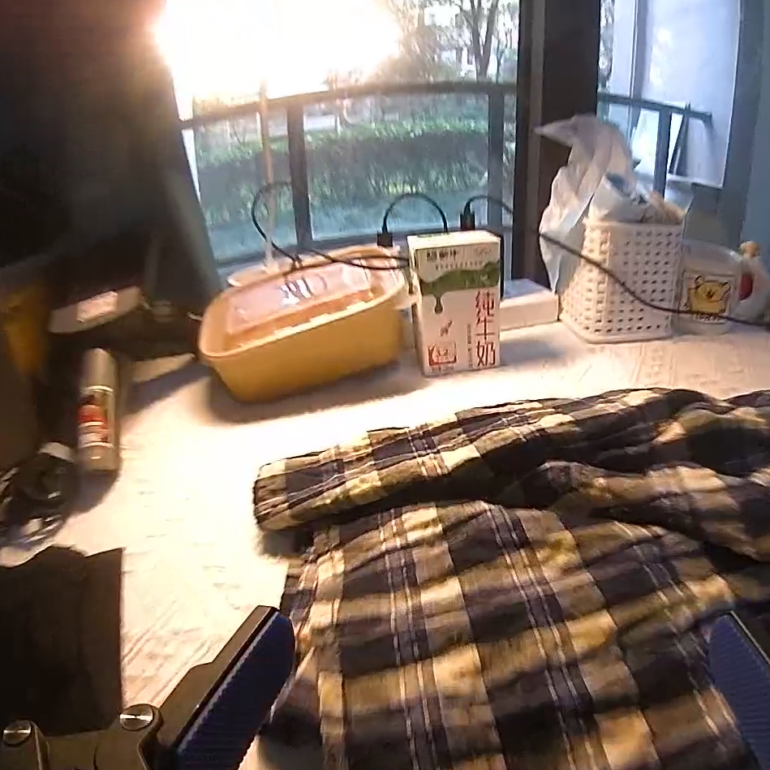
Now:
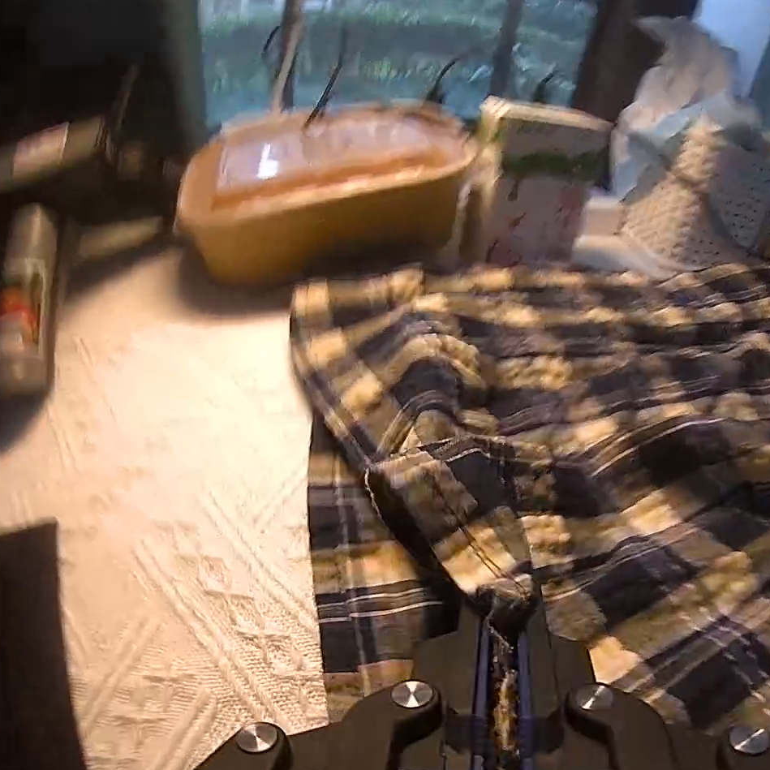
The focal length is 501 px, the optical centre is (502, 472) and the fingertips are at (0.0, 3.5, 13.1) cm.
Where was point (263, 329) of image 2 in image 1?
[270, 427]
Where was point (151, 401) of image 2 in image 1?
[190, 476]
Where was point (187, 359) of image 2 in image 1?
[216, 449]
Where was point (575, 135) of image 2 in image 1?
[477, 251]
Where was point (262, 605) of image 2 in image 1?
[248, 589]
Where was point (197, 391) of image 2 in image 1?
[223, 469]
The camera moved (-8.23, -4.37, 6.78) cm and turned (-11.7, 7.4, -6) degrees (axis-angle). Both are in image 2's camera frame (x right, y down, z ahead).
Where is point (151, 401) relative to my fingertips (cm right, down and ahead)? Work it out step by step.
Same point in image 1: (190, 476)
Lens distortion: too large to triangulate
Estimated depth ≈ 18.2 cm
Right of the camera ≈ -15.7 cm
Down from the camera ≈ -3.2 cm
Offset = (right, down, depth) − fingertips = (-15.7, -3.2, 18.2) − (0.0, 3.5, 13.1) = (-15.7, -6.7, 5.1) cm
Between the fingers? no
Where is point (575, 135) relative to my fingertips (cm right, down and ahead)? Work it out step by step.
Same point in image 1: (477, 251)
Lens distortion: too large to triangulate
Estimated depth ≈ 23.3 cm
Right of the camera ≈ 4.1 cm
Down from the camera ≈ -19.0 cm
Offset = (right, down, depth) − fingertips = (4.1, -19.0, 23.3) − (0.0, 3.5, 13.1) = (4.1, -22.5, 10.2) cm
Between the fingers? no
